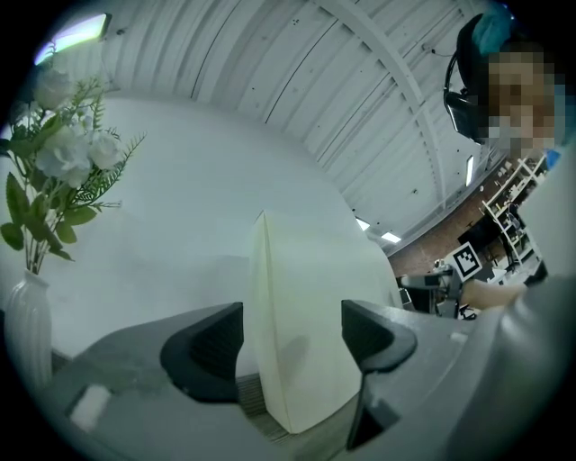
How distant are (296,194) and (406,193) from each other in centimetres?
313.1

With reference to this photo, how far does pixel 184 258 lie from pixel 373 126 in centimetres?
206.1

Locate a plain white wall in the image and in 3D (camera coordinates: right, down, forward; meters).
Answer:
(179, 198), at (-0.222, -0.070, 0.215)

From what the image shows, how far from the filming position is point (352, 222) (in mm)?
592

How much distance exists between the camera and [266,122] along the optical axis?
3.588 feet

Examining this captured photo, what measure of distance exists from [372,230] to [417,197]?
1418 mm

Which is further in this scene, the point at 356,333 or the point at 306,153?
the point at 306,153

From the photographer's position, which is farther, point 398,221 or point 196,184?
point 398,221

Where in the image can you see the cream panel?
(315, 269)

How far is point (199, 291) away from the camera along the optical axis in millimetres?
156

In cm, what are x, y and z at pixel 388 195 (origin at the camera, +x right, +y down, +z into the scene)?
(189.1, -76.7, 230.9)

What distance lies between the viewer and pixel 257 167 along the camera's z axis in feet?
1.479

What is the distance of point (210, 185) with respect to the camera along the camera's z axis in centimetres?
27.7

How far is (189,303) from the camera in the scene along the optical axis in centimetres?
13.9

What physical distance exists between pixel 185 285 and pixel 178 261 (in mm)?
39

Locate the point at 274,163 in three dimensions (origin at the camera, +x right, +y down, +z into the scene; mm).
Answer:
(-78, -311, 550)

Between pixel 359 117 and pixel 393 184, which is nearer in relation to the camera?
pixel 359 117

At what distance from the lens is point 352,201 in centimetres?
227.2

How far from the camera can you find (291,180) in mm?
517
